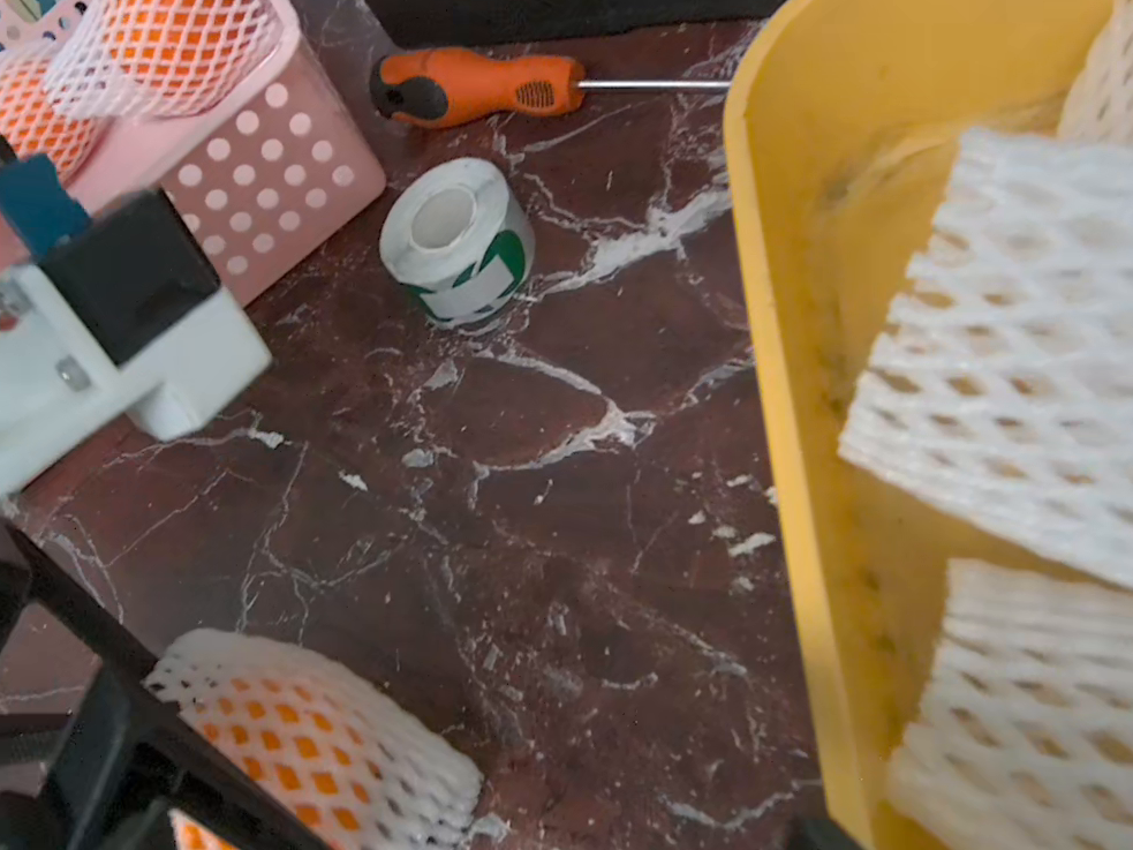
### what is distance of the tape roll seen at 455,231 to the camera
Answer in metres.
0.291 m

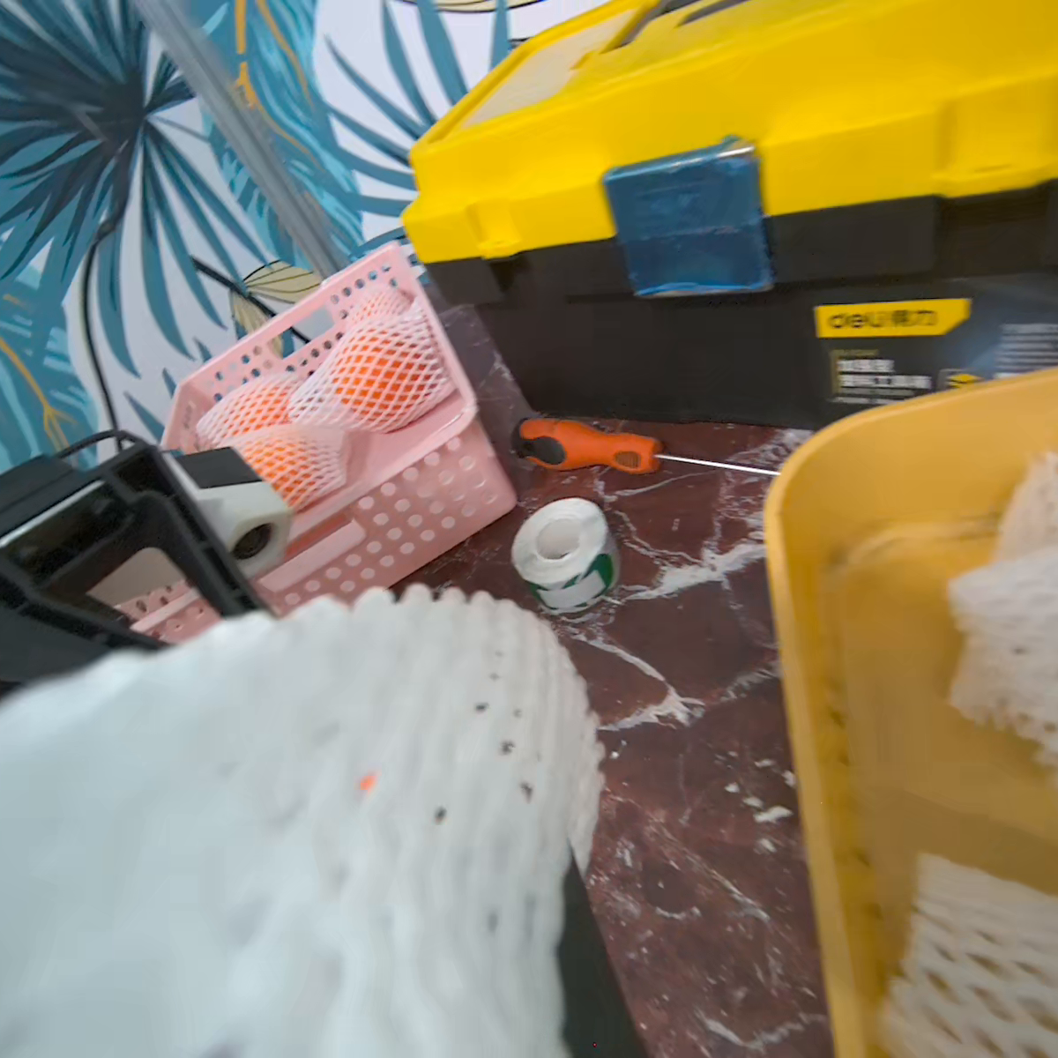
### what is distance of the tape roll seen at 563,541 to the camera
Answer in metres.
0.325 m

